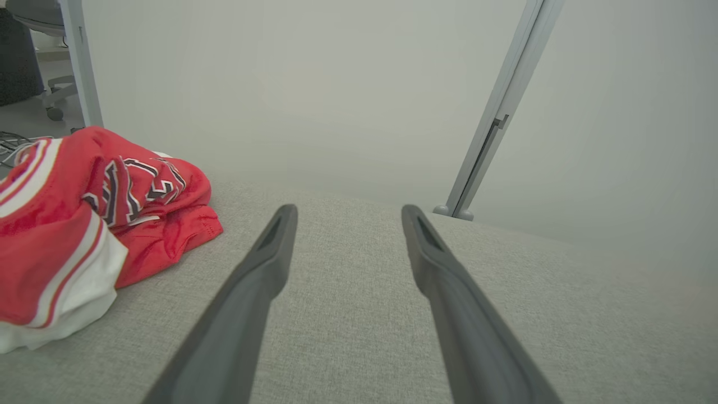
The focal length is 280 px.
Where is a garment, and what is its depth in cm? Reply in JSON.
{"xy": [83, 224], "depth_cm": 18.0}
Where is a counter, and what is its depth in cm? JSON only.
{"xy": [560, 280], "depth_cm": 33.7}
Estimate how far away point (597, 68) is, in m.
0.55
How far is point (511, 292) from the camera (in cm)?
29.8
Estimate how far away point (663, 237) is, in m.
0.71
